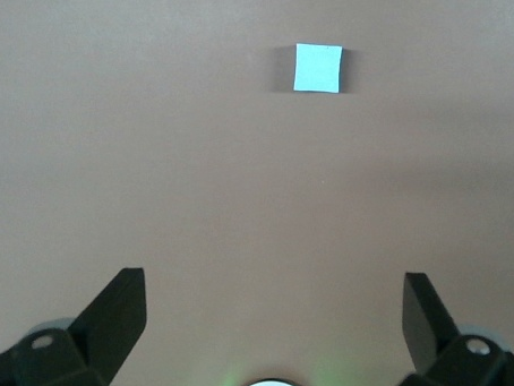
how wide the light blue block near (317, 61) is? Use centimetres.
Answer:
5.5 centimetres
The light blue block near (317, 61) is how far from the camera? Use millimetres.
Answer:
563 millimetres
